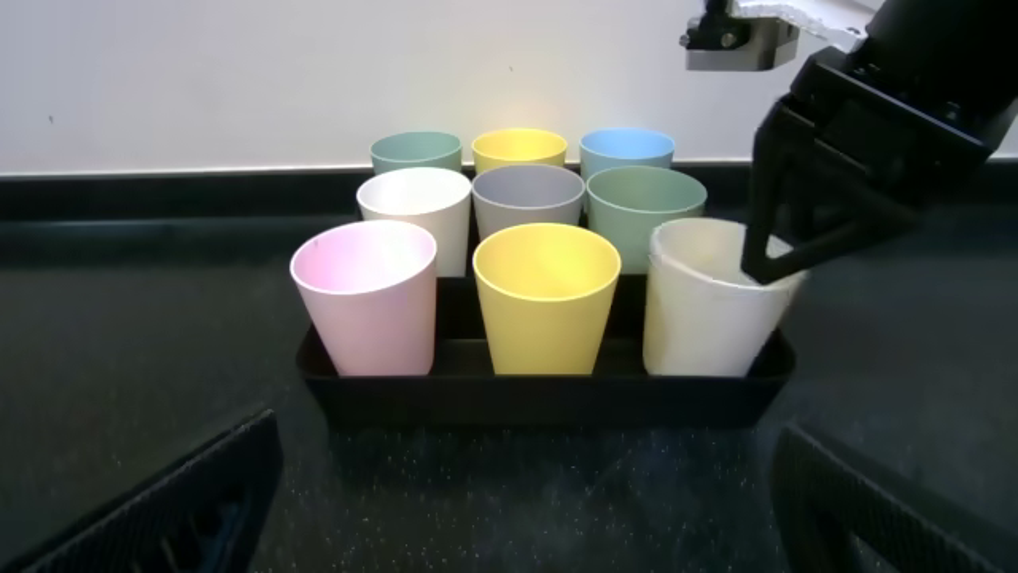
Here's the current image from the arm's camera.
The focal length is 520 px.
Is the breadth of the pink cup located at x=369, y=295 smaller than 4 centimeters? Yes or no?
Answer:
No.
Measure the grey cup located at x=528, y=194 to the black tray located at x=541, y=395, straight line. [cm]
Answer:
16.2 centimeters.
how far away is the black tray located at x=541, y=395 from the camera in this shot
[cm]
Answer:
26.5 centimeters.
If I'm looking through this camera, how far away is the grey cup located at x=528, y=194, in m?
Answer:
0.371 meters.
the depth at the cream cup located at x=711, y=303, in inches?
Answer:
9.4 inches.
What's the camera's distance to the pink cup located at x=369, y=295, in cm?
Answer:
24.1 centimeters.
